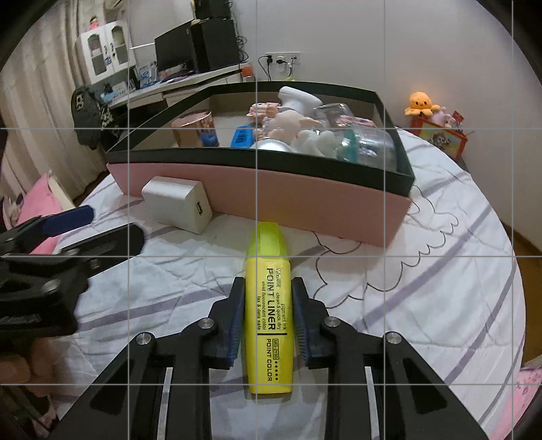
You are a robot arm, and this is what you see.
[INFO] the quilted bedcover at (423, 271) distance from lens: 11 cm
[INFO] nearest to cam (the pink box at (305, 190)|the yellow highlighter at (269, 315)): the yellow highlighter
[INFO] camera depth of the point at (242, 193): 14 cm
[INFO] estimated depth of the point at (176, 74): 118 cm
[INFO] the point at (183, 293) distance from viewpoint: 12 cm
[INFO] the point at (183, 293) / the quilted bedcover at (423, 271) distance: 16 cm
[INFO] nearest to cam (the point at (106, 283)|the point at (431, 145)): the point at (106, 283)
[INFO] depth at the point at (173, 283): 13 cm
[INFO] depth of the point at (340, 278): 12 cm
